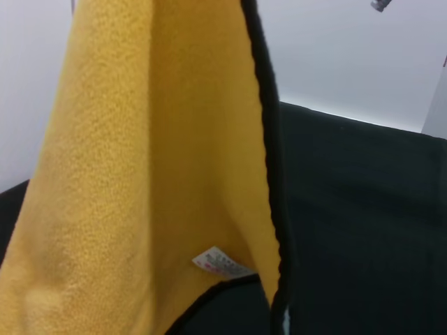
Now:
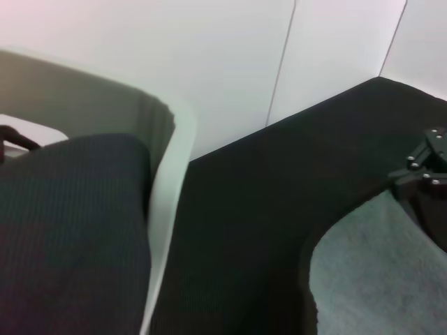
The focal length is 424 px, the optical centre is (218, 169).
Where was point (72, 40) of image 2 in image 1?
out of view
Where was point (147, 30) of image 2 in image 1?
out of view
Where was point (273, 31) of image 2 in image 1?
[51, 42]
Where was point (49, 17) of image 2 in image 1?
out of view
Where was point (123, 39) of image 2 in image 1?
out of view
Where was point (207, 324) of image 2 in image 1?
out of view
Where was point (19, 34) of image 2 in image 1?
out of view
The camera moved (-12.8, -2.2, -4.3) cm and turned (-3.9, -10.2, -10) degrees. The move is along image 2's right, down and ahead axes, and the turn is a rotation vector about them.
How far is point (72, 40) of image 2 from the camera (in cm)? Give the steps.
Match in image 1: out of view, so can't triangulate
Depth by eye: about 32.6 cm
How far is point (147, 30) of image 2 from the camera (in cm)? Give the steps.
Match in image 1: out of view, so can't triangulate
Depth by eye: about 36.8 cm
